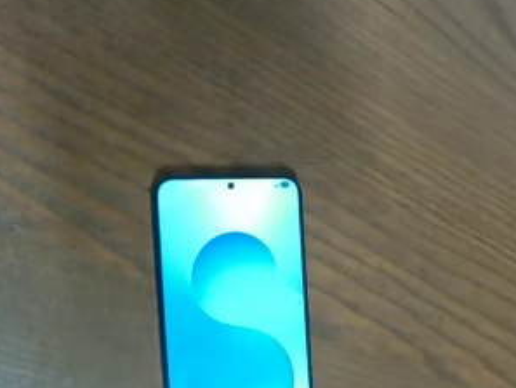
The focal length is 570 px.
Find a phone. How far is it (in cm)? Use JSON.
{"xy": [226, 213], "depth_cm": 27.3}
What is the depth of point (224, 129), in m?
0.28
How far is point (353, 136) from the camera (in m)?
0.31
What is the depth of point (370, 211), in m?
0.32
